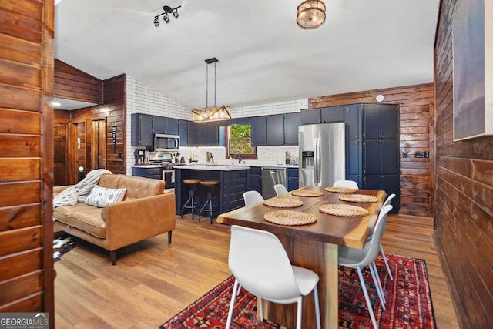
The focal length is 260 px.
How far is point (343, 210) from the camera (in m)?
1.924
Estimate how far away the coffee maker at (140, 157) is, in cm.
589.5
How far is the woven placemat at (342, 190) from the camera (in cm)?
294.5
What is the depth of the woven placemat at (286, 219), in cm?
173.7
